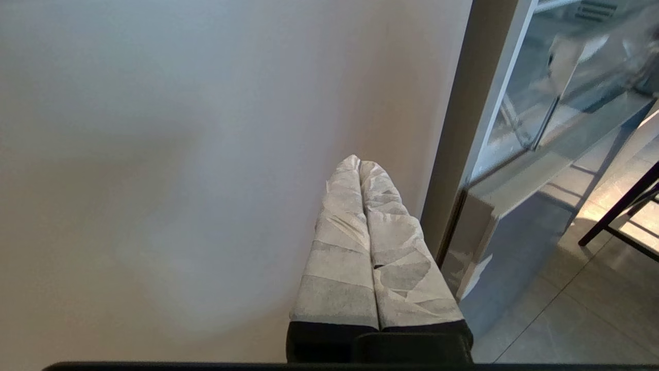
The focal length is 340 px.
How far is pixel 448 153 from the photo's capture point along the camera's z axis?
1.486 ft

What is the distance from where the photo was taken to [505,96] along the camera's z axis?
42.2cm

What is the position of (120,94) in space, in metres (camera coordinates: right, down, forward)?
(-0.111, -0.051, 0.180)

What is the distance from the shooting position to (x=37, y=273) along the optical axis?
0.662ft

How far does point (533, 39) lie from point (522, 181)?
0.627ft

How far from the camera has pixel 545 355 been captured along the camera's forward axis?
1.04 metres

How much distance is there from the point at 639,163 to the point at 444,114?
186.0 centimetres

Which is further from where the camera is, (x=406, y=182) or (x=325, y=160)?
(x=406, y=182)

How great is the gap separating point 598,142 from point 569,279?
0.88 m

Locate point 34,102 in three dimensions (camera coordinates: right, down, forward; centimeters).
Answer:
(-13.9, -4.1, 16.0)

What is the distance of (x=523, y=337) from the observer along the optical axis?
1.08m

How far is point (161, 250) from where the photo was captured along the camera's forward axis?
0.25 meters

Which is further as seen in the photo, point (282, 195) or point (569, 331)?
point (569, 331)

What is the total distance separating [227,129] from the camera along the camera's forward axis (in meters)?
0.23

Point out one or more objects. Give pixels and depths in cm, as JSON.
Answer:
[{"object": "beige cabinet", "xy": [180, 155], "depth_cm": 21.8}]

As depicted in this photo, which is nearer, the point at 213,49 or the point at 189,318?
the point at 213,49

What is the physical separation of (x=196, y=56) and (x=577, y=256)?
1546 mm

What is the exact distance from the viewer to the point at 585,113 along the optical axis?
624 mm
